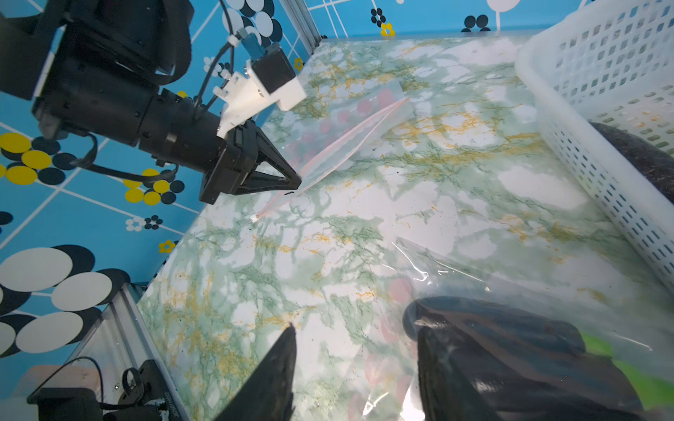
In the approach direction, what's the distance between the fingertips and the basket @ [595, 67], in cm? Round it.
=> Around 23 cm to go.
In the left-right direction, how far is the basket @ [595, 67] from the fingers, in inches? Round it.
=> 10 in to the right to line up with the basket @ [595, 67].
